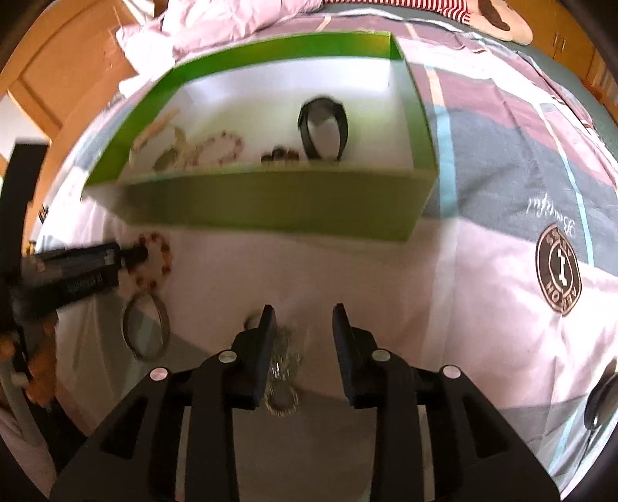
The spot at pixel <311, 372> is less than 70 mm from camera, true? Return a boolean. false
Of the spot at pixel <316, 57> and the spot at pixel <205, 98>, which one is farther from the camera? spot at pixel <205, 98>
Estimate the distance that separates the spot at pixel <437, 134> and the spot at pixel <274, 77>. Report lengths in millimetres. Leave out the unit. 192
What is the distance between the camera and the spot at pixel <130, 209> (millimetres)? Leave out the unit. 163
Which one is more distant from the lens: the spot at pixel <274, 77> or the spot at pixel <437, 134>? spot at pixel <274, 77>
